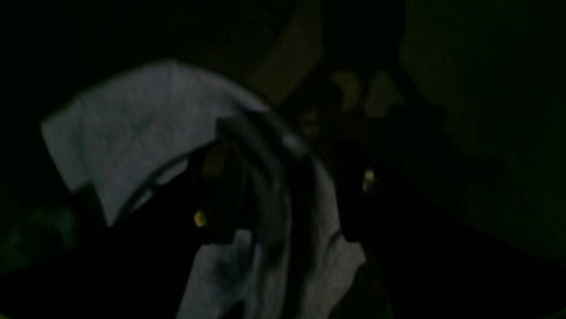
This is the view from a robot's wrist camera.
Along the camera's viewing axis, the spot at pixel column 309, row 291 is 15 centimeters out.
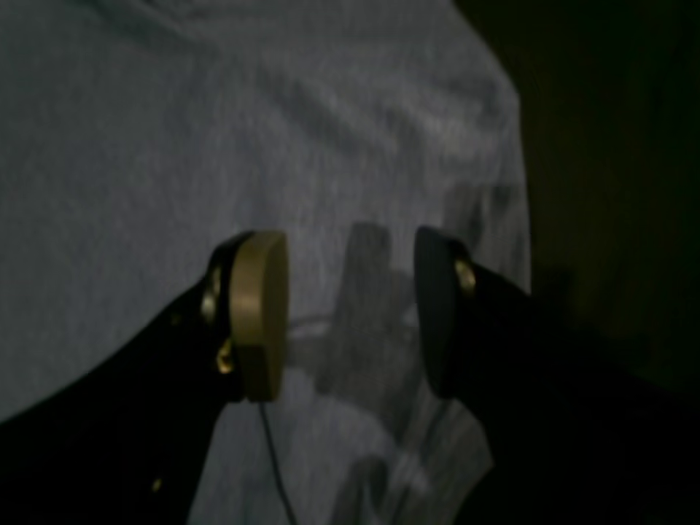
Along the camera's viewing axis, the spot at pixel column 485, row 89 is 22 centimeters out.
